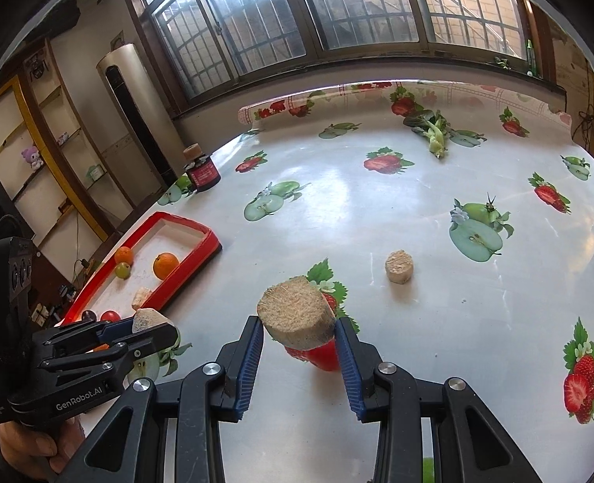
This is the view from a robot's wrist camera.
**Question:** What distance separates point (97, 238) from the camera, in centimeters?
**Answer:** 159.6

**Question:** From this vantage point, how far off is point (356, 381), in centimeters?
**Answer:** 7.2

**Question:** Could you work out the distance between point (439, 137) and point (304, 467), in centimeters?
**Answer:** 42.5

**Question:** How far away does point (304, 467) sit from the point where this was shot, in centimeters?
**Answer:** 10.5

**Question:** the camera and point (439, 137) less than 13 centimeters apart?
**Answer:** No.

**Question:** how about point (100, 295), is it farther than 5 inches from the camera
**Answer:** Yes.

